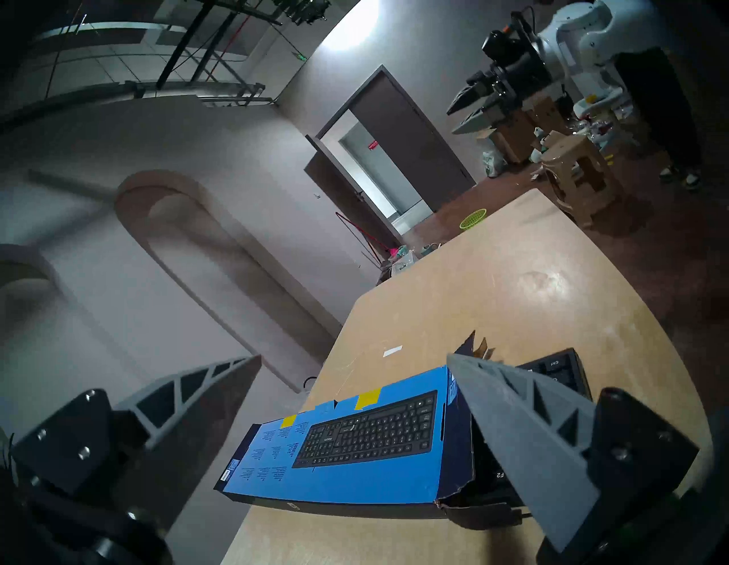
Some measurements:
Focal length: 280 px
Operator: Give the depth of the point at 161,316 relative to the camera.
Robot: ~1.44 m
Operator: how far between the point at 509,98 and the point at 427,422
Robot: ~0.43 m
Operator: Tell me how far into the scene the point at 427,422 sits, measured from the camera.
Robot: ~0.27 m
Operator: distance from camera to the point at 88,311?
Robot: ~1.17 m
